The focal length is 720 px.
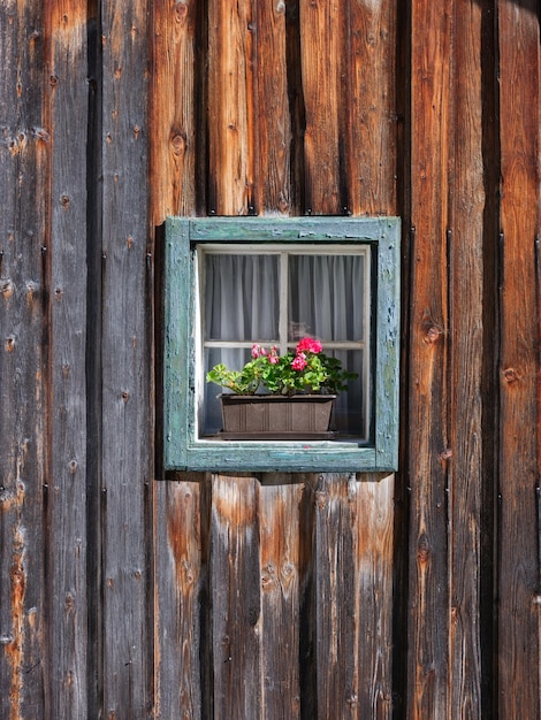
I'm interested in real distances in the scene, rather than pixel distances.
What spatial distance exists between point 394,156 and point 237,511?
1.60 m

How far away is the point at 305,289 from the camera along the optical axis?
3.17m

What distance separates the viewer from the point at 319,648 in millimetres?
2945

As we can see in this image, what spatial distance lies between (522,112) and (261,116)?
3.51 feet

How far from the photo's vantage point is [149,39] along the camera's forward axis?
2980mm

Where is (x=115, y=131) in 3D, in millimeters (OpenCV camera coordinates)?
(-638, -942, 2986)

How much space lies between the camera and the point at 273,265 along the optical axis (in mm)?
3168

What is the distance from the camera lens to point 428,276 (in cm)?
297

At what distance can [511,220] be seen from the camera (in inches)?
117

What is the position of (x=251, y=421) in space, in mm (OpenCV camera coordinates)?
(-79, 255, 2996)

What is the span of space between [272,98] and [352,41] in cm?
40

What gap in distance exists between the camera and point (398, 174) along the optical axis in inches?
118

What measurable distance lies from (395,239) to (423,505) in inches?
43.0

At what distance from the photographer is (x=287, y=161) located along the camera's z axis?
299 centimetres

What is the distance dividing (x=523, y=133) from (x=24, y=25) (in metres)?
2.11

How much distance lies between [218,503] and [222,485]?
0.07 m

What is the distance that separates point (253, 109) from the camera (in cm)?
299

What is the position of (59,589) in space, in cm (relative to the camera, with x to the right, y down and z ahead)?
(-87, 95, 299)
